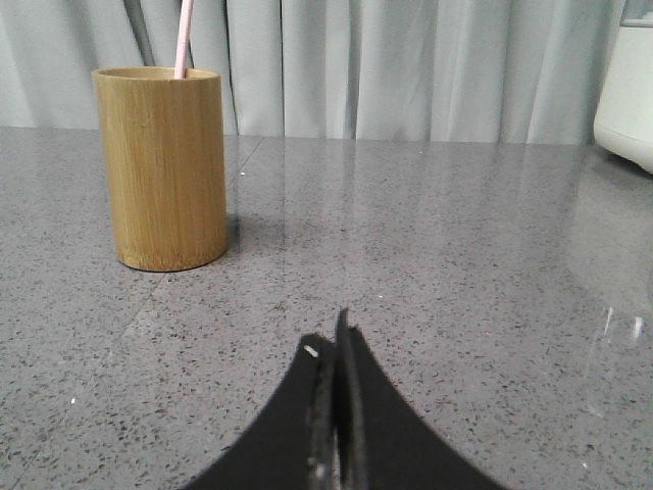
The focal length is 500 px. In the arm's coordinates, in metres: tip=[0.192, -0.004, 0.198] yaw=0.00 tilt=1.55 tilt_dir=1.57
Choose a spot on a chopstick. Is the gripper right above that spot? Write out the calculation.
Chopstick: at (184, 40)
Where the gripper would land: below the picture
Offset right in the picture: about -0.101 m
Offset up in the picture: about 0.288 m
Picture right, in the arm's axes = (cos(yaw), sin(yaw)) = (cos(0.00), sin(0.00)) = (1.000, 0.000)
Picture up, in the arm's axes = (-sin(yaw), cos(yaw)) = (0.000, 1.000)
Move = offset right * picture right + offset up * picture up = -0.101 * (1.000, 0.000) + 0.288 * (0.000, 1.000) = (-0.101, 0.288) m
Target = tip + move = (0.192, -0.004) + (-0.101, 0.288) = (0.091, 0.284) m
Distance to move = sqrt((-0.101)^2 + 0.288^2) = 0.305 m
Lined up (within 0.02 m)? 0.305 >= 0.02, so no
